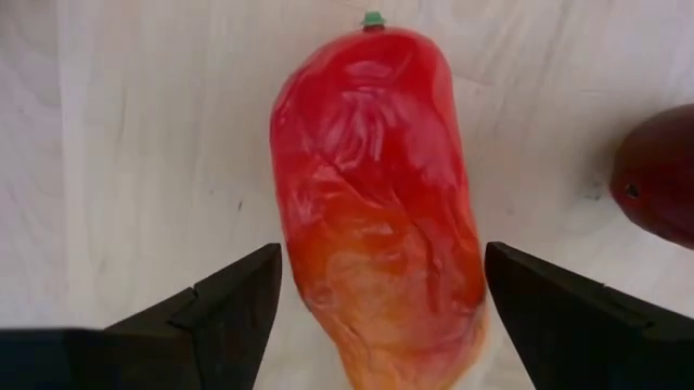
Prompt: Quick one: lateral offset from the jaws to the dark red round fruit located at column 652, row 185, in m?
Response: right by 0.074 m

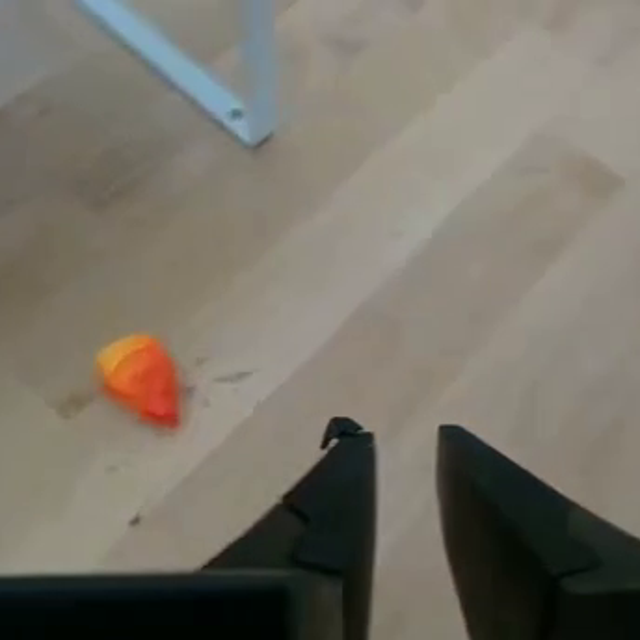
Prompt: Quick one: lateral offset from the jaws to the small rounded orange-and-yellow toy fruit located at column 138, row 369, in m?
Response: left by 0.083 m

